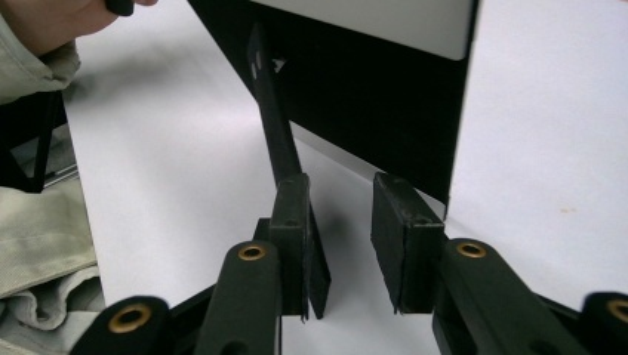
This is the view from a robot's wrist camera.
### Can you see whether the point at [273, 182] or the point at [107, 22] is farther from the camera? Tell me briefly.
The point at [107, 22] sits farther back.

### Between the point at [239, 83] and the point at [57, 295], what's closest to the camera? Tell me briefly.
The point at [57, 295] is the nearer one.

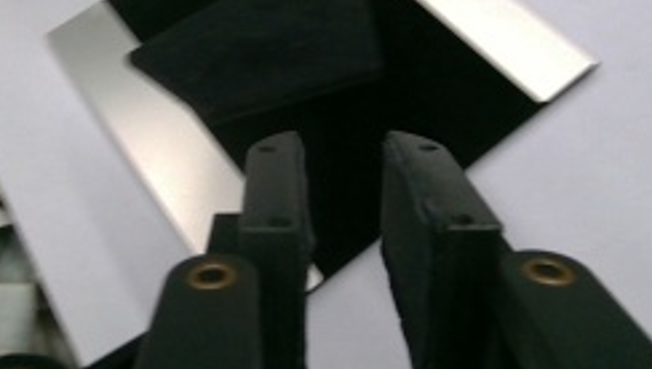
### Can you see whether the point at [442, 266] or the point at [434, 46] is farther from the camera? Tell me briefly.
The point at [434, 46] sits farther back.

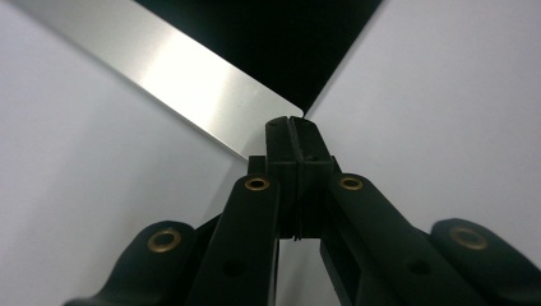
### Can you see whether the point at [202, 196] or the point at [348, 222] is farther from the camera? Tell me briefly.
The point at [202, 196] sits farther back.

